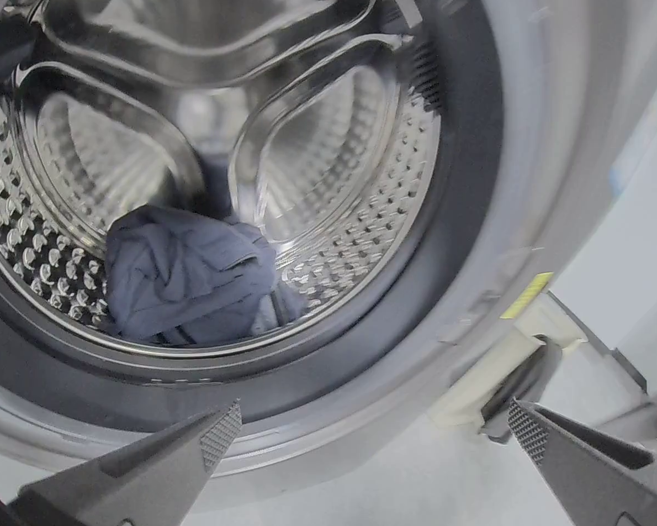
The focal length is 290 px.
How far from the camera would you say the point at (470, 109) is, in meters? about 0.117 m
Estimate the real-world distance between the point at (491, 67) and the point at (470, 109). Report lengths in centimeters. about 2.8 cm
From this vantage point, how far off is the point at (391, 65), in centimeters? about 33.6 cm
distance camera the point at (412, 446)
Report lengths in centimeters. about 57.0 cm
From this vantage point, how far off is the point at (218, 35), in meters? about 0.251 m
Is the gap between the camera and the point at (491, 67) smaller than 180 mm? yes
